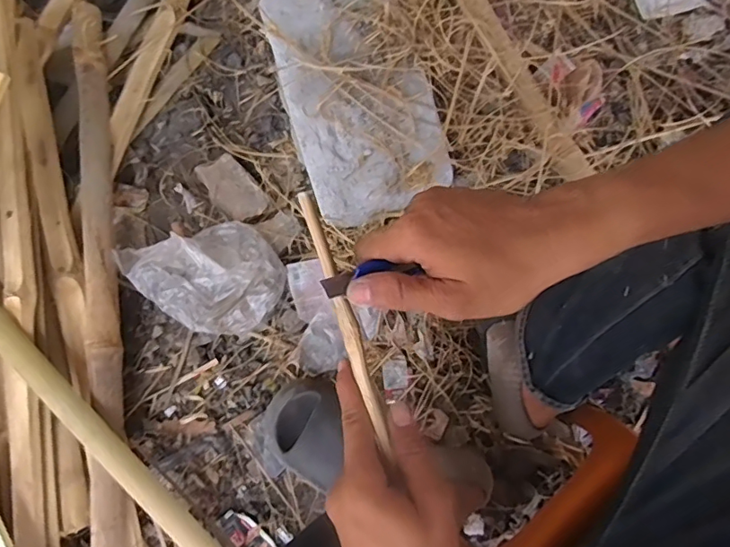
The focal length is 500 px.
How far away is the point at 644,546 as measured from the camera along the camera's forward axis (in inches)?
15.83

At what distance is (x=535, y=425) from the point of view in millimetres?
652

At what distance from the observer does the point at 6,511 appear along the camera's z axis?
0.594m

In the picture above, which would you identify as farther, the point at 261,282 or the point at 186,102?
the point at 186,102

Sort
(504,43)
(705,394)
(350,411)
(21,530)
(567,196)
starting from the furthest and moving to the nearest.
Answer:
(504,43), (21,530), (705,394), (350,411), (567,196)

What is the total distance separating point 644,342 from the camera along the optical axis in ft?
1.662

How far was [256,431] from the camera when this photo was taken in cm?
69.4

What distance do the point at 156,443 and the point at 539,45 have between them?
0.799 m

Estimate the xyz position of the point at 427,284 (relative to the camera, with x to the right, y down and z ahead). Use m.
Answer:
(0.037, 0.007, 0.300)

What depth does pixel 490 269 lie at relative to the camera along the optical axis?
0.292m

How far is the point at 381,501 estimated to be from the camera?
304 millimetres

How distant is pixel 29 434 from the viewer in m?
0.619

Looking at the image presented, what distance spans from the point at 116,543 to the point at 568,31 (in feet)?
3.158

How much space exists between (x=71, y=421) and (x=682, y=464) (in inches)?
25.43

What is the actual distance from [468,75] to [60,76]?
0.618 metres

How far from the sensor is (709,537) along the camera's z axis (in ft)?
1.283

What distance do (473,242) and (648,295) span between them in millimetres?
271

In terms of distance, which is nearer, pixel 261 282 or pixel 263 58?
pixel 261 282

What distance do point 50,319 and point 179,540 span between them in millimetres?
327

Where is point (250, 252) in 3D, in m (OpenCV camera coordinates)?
(-0.161, -0.030, 0.711)

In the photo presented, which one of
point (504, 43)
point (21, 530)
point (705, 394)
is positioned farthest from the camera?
point (504, 43)

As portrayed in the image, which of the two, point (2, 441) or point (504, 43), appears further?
point (504, 43)

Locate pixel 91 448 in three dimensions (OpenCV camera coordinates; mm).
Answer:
(-335, 215, 616)
